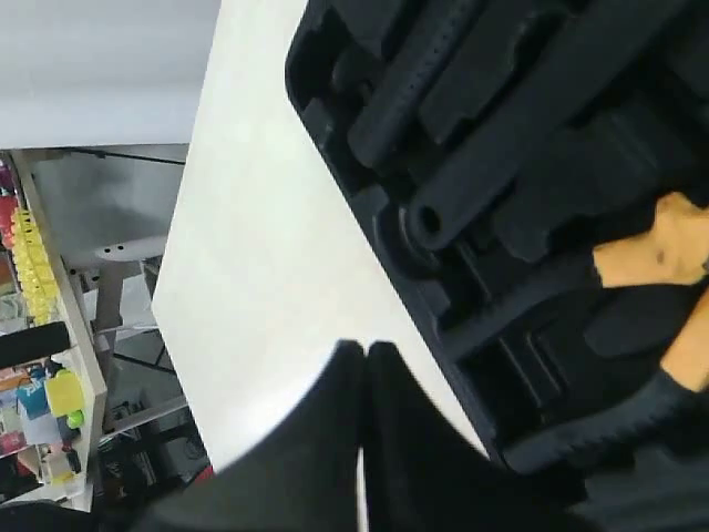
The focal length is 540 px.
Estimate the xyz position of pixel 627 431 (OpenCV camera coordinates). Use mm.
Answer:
(77, 53, 155)

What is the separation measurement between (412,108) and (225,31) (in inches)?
7.90

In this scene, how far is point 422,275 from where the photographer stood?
210 millimetres

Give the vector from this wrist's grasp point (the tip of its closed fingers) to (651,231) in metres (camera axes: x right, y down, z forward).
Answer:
(0.072, -0.037, 0.015)

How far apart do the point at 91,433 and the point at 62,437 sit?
0.271 meters

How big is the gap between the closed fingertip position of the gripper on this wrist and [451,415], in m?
0.144

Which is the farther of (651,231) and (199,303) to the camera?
(199,303)

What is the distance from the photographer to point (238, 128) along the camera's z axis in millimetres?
357

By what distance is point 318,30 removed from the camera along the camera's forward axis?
22.5cm

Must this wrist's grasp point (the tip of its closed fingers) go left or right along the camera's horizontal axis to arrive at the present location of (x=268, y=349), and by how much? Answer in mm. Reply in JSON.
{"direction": "left", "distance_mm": 63}

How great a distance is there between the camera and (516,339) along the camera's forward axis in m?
0.199

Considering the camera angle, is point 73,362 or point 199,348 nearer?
point 199,348

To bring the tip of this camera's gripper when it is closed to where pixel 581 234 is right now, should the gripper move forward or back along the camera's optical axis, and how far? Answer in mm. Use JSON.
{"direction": "forward", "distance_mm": 37}

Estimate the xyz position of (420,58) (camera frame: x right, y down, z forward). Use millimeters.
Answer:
(23, -63, 185)

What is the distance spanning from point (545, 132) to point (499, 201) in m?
0.028

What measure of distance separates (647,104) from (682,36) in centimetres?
1.8

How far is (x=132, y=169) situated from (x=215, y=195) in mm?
2443

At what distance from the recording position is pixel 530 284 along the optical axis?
17.1cm

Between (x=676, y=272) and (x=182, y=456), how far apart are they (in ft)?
9.956

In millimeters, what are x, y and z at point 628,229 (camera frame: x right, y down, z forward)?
(73, -4, 146)

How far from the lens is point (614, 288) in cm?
15.6

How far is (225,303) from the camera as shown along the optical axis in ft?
1.427

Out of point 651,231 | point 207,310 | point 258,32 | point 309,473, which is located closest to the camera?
point 309,473

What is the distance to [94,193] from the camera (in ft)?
9.233

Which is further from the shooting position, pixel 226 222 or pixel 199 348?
pixel 199 348

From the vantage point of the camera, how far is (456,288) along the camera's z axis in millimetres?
204

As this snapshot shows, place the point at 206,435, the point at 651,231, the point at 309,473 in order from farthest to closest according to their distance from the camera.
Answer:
1. the point at 206,435
2. the point at 651,231
3. the point at 309,473
